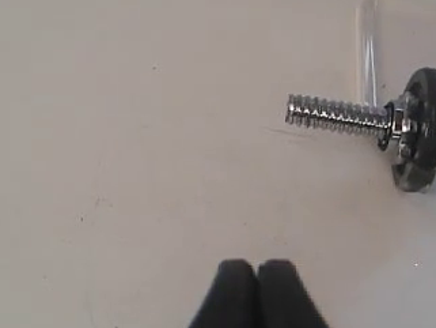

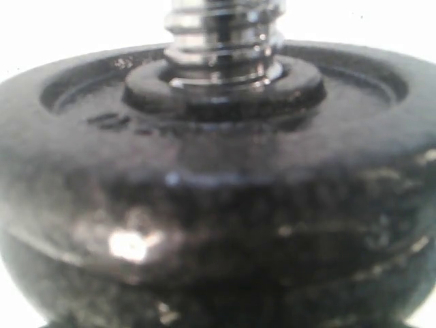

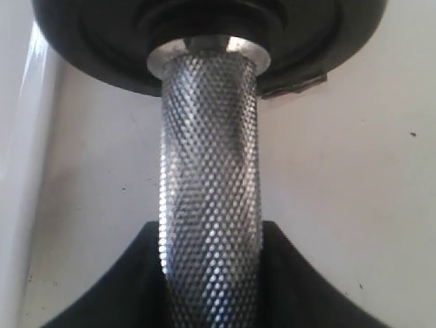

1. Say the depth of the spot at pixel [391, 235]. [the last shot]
The camera is 151 mm from the spot at pixel [391, 235].
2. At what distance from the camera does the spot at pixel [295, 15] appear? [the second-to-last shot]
Estimated at 187 mm.
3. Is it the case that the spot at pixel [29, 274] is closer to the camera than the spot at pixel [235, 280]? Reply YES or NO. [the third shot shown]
NO
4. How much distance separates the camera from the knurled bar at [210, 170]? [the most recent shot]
I'd estimate 92 mm.
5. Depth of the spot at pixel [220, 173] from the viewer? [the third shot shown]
It's 92 mm away.
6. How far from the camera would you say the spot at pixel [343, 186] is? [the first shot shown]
505 mm or so.
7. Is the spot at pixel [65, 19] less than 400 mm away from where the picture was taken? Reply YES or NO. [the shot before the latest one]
YES
